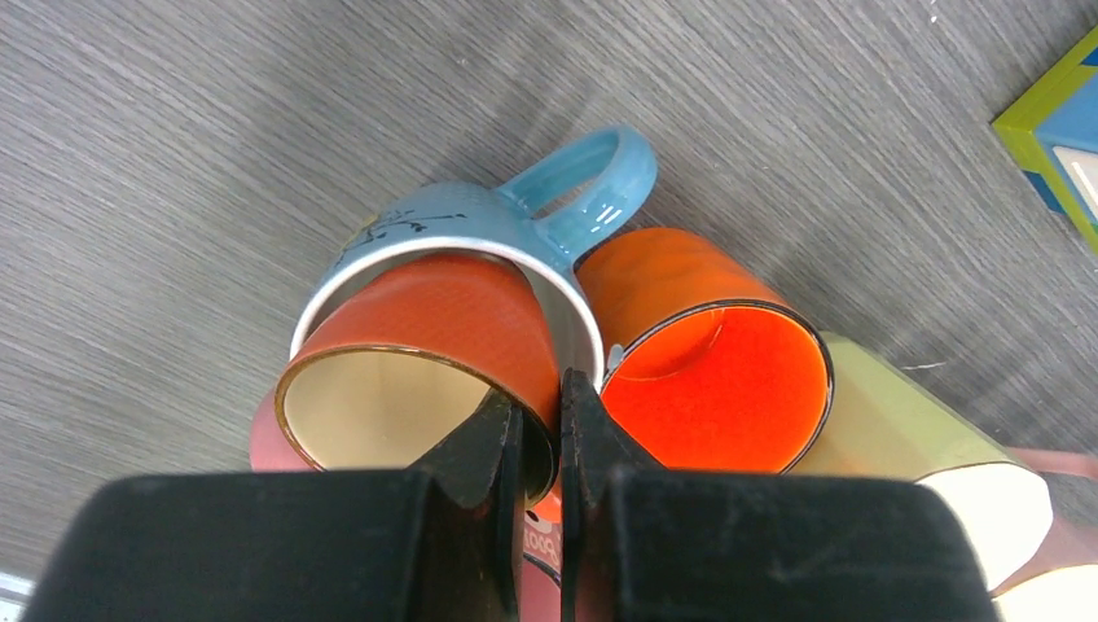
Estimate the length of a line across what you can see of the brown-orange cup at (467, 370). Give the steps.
True span ≈ 5.3 cm
Edge pixels: (304, 346), (558, 384)
Apparent span = √((558 - 304)² + (384 - 346)²) = 257 px
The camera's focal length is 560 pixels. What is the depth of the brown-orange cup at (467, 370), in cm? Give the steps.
Depth = focal length · true span / apparent span = 560 · 5.3 / 257 = 11.5 cm
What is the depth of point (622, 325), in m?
0.182
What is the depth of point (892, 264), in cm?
27.0
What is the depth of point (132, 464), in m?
0.273
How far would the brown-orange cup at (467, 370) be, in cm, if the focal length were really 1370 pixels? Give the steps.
Depth = focal length · true span / apparent span = 1370 · 5.3 / 257 = 28.3 cm
